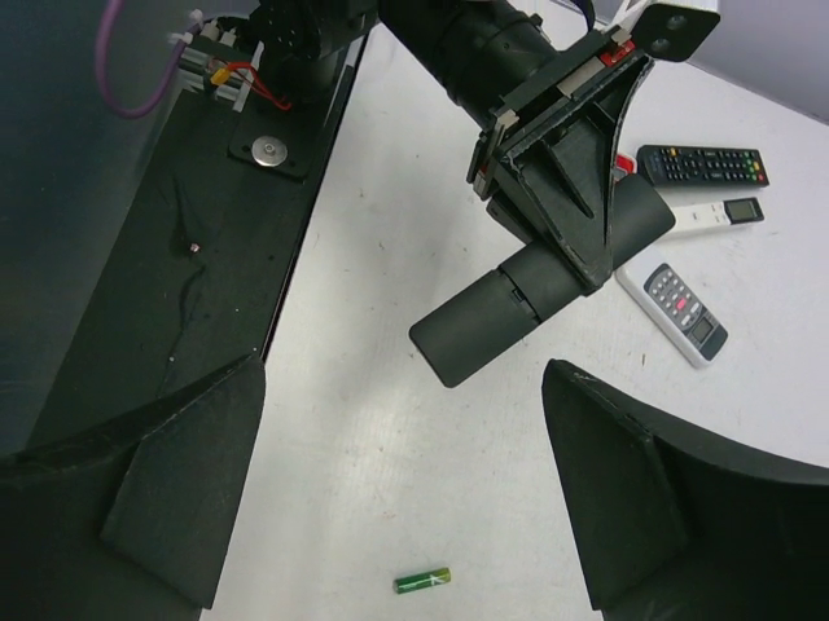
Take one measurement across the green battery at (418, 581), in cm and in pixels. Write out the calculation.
Actual size ~ 4.4 cm
Edge pixels: (395, 587), (450, 574)
Size in the image = sqrt((450 - 395)**2 + (587 - 574)**2) = 57 px
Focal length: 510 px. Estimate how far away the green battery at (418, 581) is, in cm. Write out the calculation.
Distance = focal length * actual size / size in the image = 510 * 4.4 / 57 = 39.4 cm
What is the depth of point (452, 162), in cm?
49.8
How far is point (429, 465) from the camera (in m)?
0.419
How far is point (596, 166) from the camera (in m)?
0.265
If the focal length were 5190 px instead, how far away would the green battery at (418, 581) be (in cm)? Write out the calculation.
Distance = focal length * actual size / size in the image = 5190 * 4.4 / 57 = 400.6 cm
